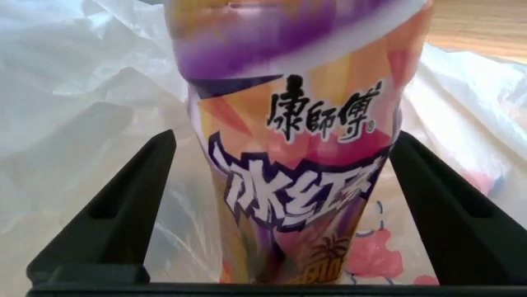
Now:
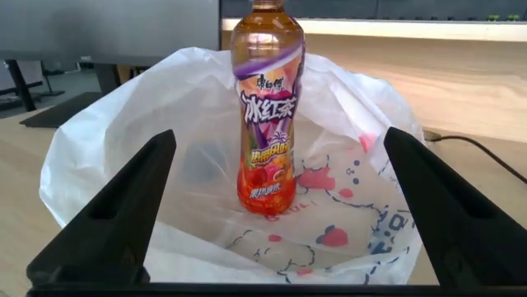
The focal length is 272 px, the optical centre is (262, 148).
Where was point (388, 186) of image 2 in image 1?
out of view
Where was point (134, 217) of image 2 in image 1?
on the gripper
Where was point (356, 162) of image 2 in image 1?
hidden
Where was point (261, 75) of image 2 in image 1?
[291, 81]
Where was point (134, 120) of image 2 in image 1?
out of view
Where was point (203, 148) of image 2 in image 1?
hidden
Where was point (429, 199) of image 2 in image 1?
on the gripper
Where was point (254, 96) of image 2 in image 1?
[258, 159]
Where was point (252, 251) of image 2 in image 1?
out of view
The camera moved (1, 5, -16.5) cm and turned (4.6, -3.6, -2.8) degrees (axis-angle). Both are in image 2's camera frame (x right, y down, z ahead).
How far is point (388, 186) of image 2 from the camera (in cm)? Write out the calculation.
In image 1: out of view, so can't triangulate
Depth by eye: about 27.6 cm
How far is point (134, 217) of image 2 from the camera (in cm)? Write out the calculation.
In image 1: it moves with the camera, so can't triangulate
Depth by eye: about 8.4 cm
